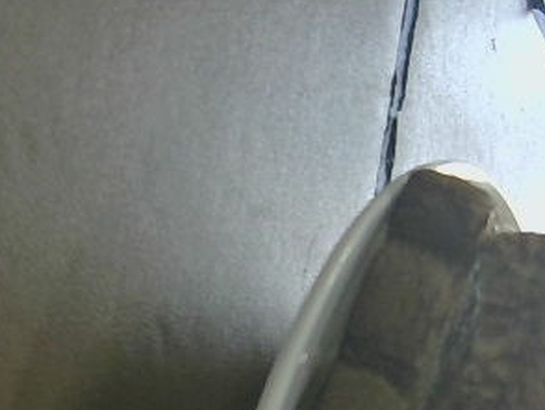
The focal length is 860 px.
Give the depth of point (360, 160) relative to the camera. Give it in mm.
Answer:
238
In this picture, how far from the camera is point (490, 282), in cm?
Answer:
16.0
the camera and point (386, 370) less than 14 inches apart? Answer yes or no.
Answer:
yes
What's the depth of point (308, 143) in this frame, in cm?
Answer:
21.2
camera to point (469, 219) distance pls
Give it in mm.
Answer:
163
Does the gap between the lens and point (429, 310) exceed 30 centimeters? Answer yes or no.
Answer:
no
